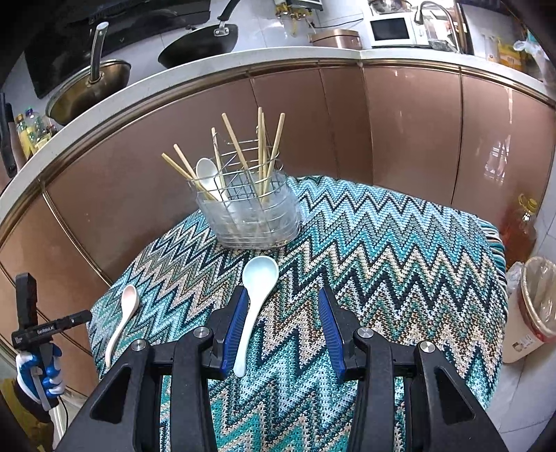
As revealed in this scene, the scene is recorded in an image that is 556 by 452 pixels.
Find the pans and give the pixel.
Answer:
(198,49)

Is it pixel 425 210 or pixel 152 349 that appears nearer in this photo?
pixel 152 349

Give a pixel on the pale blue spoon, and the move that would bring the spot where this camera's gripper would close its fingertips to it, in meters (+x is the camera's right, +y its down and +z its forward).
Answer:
[255,306], offset (-0.033, 0.045, 0.113)

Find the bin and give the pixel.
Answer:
(535, 309)

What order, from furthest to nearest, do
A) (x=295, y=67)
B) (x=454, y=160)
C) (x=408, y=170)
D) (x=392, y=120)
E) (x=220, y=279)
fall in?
(x=408, y=170)
(x=392, y=120)
(x=454, y=160)
(x=295, y=67)
(x=220, y=279)

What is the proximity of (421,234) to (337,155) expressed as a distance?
2.017ft

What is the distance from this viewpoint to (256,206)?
26.8cm

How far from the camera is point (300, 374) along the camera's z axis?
0.175 m

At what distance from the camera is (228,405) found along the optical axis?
159 mm

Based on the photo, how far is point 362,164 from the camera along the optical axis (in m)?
0.947

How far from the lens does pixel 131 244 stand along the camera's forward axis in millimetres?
415

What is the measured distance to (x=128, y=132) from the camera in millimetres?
320

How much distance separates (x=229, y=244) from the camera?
1.111 ft

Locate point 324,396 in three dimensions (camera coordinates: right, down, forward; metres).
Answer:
(0.038, 0.145, 0.152)

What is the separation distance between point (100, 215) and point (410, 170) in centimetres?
116.5

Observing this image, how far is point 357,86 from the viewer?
722 mm

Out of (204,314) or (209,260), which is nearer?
(204,314)

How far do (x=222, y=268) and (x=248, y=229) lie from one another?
0.247 ft

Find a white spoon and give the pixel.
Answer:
[207, 176]

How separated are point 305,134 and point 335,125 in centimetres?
17.1

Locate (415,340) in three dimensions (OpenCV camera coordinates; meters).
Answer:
(0.131, 0.103, 0.165)
